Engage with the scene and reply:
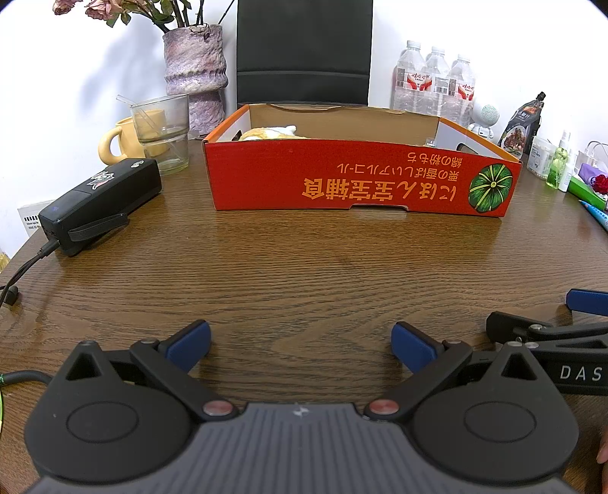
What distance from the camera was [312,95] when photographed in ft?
1.58

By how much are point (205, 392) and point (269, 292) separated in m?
0.12

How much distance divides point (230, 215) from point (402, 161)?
16.7 cm

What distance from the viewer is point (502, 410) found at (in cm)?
4.7

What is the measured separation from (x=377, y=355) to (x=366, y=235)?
0.378 ft

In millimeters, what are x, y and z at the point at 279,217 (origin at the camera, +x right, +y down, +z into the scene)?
(-21, -34, 257)

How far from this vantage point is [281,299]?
0.588ft

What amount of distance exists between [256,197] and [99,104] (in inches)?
26.61

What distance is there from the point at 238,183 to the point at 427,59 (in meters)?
0.59

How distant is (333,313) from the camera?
0.559 ft

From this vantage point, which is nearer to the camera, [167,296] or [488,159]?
[167,296]

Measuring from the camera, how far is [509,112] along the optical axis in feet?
1.84

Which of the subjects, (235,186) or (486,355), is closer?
(486,355)

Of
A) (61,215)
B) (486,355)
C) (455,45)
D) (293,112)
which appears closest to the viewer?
(486,355)

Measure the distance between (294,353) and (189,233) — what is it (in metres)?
0.15

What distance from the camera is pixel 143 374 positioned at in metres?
0.08

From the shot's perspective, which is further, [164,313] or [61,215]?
[61,215]

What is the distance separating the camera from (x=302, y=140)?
0.22 metres

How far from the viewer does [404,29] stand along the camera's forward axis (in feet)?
1.52

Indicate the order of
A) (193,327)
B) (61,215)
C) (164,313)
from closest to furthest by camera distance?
(193,327)
(164,313)
(61,215)

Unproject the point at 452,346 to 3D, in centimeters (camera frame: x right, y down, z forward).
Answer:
(5.4, 3.3, 8.8)

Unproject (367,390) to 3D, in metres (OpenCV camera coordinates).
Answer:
(0.033, 0.068, 0.130)

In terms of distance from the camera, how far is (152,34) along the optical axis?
453mm
